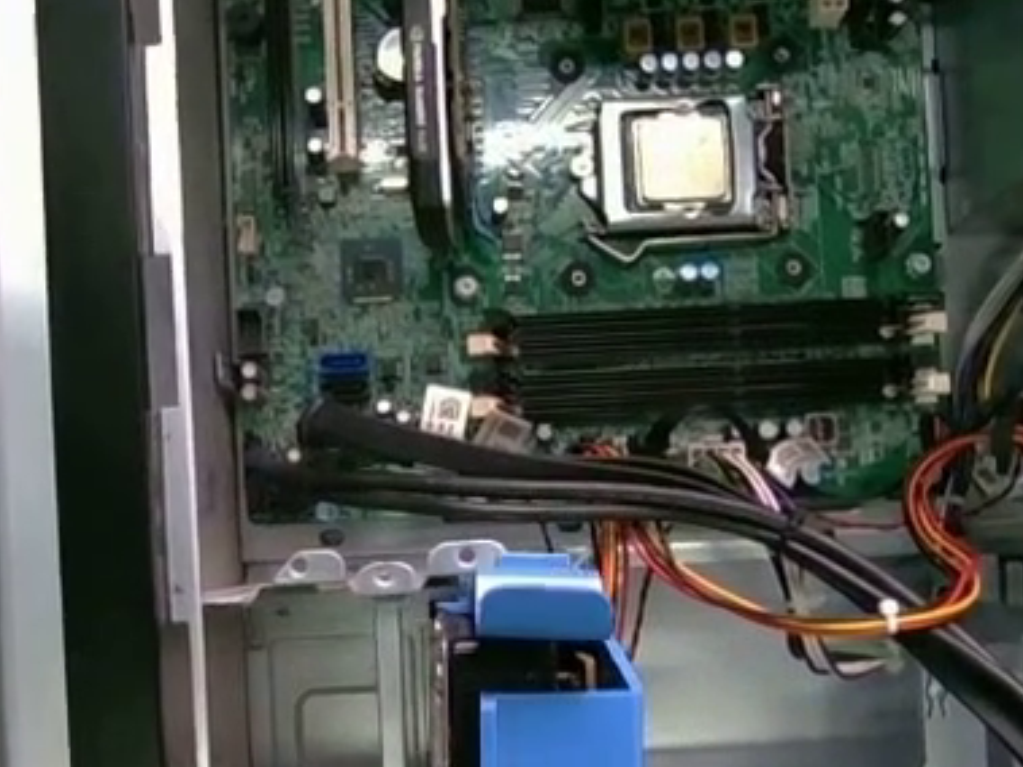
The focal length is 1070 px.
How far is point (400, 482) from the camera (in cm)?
30.3
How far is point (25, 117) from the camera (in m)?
0.390
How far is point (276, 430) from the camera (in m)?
0.367
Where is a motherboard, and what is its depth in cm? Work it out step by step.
Location: (581, 152)
Endpoints: (230, 191), (929, 191)
Apparent span = 929 - 230 = 699 px
Actual span: about 24.3 cm
Distance = focal length * actual span / apparent span = 1070 * 24.3 / 699 = 37.2 cm
